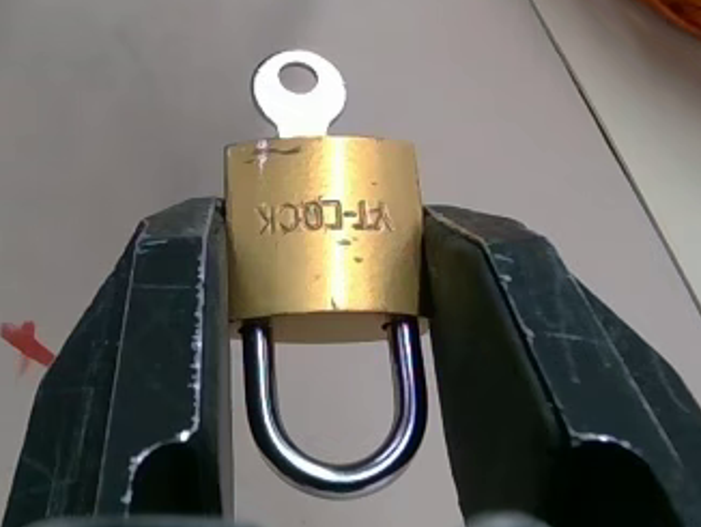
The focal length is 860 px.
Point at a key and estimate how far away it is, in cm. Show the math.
Pixel: (297, 91)
Edge pixels: (252, 93), (345, 93)
Size in the image = 345 - 252 = 93 px
Physical size ≈ 1.2 cm
Depth = focal length · physical size / size in the image = 860 · 1.2 / 93 = 11.1 cm
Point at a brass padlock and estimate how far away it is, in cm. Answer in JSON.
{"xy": [325, 229], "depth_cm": 9.6}
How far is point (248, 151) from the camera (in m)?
0.104
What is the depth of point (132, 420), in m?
0.065
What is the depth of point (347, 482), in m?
0.095
